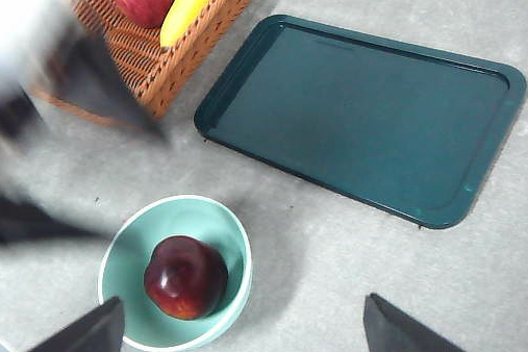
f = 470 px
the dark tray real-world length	11 inches
